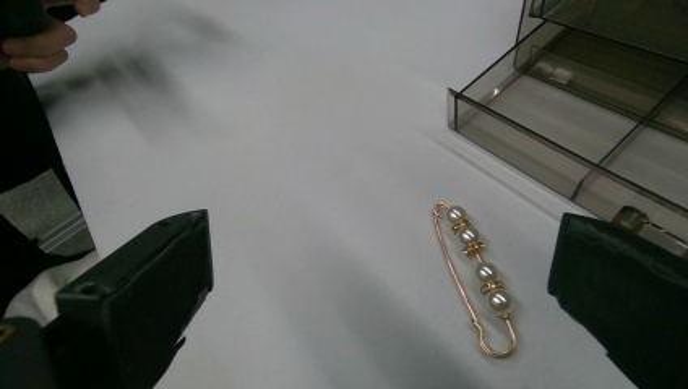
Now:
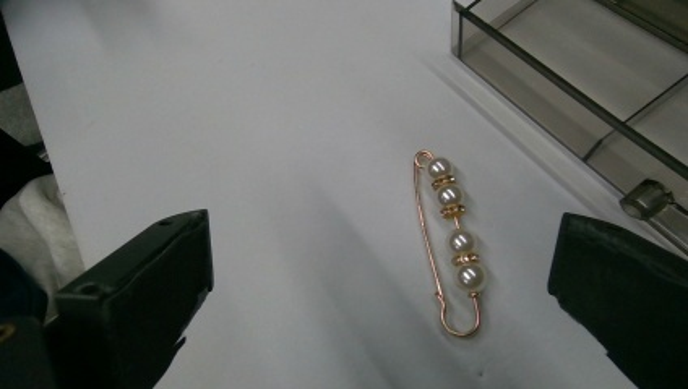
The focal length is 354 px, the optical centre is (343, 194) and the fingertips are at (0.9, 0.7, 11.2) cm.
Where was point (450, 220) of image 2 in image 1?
[472, 257]
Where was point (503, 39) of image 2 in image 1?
[491, 112]
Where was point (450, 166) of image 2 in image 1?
[465, 212]
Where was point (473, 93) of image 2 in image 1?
[471, 155]
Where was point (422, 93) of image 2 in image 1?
[430, 159]
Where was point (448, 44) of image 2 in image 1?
[445, 121]
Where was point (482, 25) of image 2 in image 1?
[473, 103]
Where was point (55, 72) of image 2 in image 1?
[98, 163]
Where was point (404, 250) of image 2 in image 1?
[432, 287]
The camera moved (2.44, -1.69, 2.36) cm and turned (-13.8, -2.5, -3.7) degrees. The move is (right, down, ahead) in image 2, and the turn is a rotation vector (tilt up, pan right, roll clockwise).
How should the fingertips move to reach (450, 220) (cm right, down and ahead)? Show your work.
Same point in image 1: (472, 257)
Lens distortion: small
Without the rotation = (472, 257) rotated by (13.8, 2.5, 3.7) degrees = (486, 180)
Shift in y = 180 − 220 = -40 px
Pixels from centre = 180 − 194 = -14 px
Depth = (focal length × move down − pixels from centre × move ahead) / shift = (354 × (-1.69) − (-14) × 2.36) / (-40) = (-598.26 − (-33.04)) / (-40) = -565.22 / (-40) = 14.1 cm
Right of the camera = (x − centre x) × depth / focal length = (450 − 343) × 14.1 / 354 = 4.3 cm
Down from the camera = (y − centre y) × depth / focal length = (220 − 194) × 14.1 / 354 = 1.0 cm
From the fingertips = (right, down, depth) − fingertips = (4.3, 1.0, 14.1) − (0.9, 0.7, 11.2) = (3.4, 0.3, 2.9) cm
Between the fingers? no
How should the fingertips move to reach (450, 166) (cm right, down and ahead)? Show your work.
Same point in image 1: (465, 212)
Lens distortion: small
Without the rotation = (465, 212) rotated by (13.8, 2.5, 3.7) degrees = (486, 134)
Shift in x = 486 − 450 = 36 px
Pixels from centre = 486 − 343 = 143 px
Depth = (focal length × move right − pixels from centre × move ahead) / shift = (354 × 2.44 − 143 × 2.36) / 36 = (863.76 − 337.48) / 36 = 526.28 / 36 = 14.6 cm
Right of the camera = (x − centre x) × depth / focal length = (450 − 343) × 14.6 / 354 = 4.4 cm
Down from the camera = (y − centre y) × depth / focal length = (166 − 194) × 14.6 / 354 = -1.2 cm
From the fingertips = (right, down, depth) − fingertips = (4.4, -1.2, 14.6) − (0.9, 0.7, 11.2) = (3.5, -1.9, 3.4) cm
Between the fingers? no
